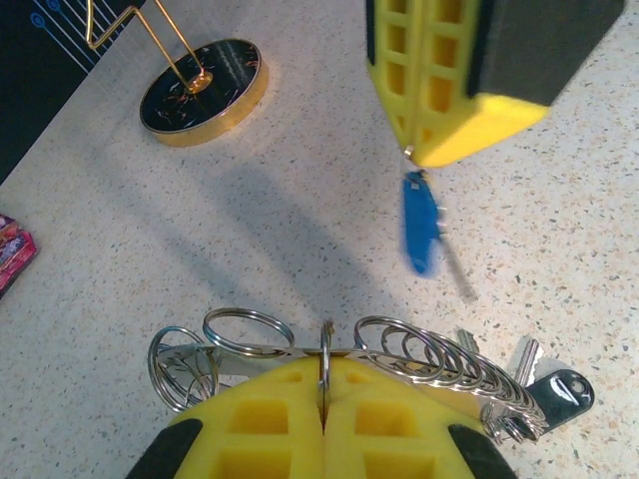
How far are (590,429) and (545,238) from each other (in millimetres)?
111

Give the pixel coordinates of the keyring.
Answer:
[419, 354]

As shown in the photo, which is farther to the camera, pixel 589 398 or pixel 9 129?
pixel 9 129

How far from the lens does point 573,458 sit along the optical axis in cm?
18.9

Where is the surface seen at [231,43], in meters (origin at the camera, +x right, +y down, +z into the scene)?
(-0.105, -0.232, 0.458)

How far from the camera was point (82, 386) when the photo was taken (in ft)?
0.987

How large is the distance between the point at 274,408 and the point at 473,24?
97 millimetres

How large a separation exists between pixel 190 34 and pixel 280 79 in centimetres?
22.1

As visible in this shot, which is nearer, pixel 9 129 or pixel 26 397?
pixel 26 397

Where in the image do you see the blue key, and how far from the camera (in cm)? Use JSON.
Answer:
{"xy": [419, 225], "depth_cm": 14.5}

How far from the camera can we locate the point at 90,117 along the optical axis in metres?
0.515

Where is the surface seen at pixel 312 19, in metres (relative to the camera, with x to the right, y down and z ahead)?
(-0.009, -0.266, 0.468)

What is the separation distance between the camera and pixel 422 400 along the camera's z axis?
71 millimetres

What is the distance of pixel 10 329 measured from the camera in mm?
358

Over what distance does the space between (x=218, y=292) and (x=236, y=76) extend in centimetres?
24.6

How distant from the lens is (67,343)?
328 mm

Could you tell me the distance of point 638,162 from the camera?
253 millimetres

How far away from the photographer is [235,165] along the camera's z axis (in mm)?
377

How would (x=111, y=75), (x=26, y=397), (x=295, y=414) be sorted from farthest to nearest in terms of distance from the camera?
(x=111, y=75) > (x=26, y=397) > (x=295, y=414)
